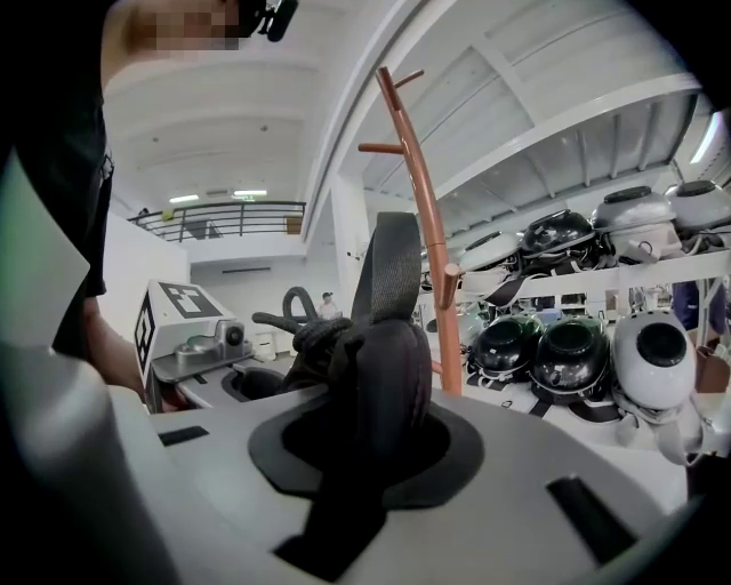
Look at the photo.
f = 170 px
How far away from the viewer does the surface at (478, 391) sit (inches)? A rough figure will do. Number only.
24
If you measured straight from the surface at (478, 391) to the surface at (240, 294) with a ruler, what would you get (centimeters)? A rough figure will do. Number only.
508
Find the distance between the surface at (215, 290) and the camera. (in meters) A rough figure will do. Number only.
3.65
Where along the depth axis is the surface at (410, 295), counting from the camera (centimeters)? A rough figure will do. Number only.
8
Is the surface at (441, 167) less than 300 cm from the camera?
Yes.
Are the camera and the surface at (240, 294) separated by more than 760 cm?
No.
